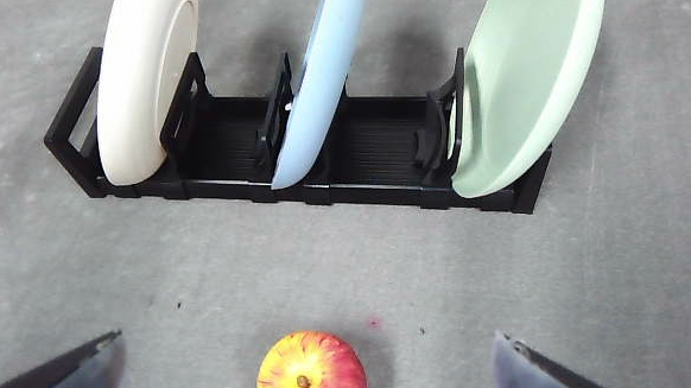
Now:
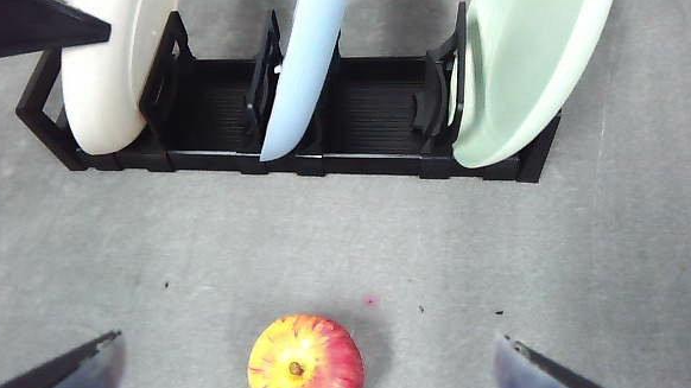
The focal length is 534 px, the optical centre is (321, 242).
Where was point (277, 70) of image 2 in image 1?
[288, 107]
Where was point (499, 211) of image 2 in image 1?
[496, 240]
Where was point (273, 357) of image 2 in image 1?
[282, 370]
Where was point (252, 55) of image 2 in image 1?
[264, 93]
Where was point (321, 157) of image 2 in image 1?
[328, 187]
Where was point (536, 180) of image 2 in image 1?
[530, 212]
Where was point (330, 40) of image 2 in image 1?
[340, 79]
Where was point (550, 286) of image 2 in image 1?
[544, 310]
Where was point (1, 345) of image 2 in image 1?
[18, 361]
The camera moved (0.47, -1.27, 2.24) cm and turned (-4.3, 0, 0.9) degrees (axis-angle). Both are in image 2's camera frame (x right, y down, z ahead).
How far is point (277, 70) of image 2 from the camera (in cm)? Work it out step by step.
In image 1: (288, 107)
Lens distortion: small
Corrected for the turn = (288, 107) rotated by (4.3, 0, -0.9) degrees = (285, 64)
Shift in x = 285 - 277 = 8 px, too small to triangulate
Depth by eye: about 44.6 cm
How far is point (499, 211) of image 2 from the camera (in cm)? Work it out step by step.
In image 1: (496, 240)
Lens distortion: small
Corrected for the turn = (496, 240) rotated by (4.3, 0, -0.9) degrees = (496, 197)
Shift in y = 197 - 211 = -14 px
Pixels from centre = 197 - 242 = -45 px
Depth = (focal length * move down - pixels from centre * move ahead) / shift = (534 * (-1.27) - (-45) * 2.24) / (-14) = (-678.18 - (-100.8)) / (-14) = -577.38 / (-14) = 41.2 cm
